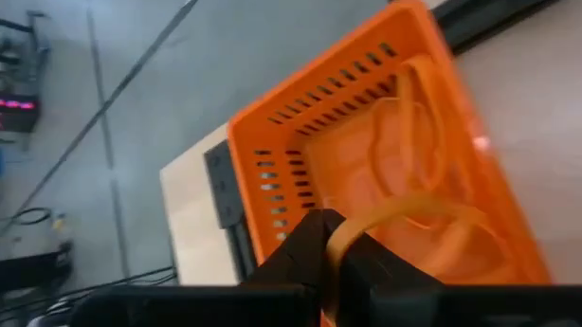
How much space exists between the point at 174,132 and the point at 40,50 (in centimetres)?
307.3

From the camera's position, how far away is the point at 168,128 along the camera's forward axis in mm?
1871

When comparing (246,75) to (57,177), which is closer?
(246,75)

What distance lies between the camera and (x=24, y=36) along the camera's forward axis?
145.16 inches

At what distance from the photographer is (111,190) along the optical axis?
2.38m

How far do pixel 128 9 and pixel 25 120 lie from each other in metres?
2.61

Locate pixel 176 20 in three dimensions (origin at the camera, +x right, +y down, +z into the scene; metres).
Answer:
(-0.677, -0.849, 1.831)

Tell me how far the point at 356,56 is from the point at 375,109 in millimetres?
44

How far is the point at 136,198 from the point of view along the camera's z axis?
211.8 cm

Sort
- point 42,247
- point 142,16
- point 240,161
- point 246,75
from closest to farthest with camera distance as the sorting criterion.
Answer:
point 240,161 < point 246,75 < point 142,16 < point 42,247

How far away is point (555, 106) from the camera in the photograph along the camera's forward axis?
0.13 m

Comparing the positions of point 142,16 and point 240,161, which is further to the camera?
point 142,16

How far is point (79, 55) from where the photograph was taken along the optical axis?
9.500ft

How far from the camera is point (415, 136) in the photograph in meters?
0.16

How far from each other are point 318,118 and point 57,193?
3.92 metres

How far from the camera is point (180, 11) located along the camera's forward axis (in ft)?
5.94

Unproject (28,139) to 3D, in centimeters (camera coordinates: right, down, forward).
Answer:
(-333.2, -30.0, 391.6)

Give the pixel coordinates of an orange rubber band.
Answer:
(422, 205)
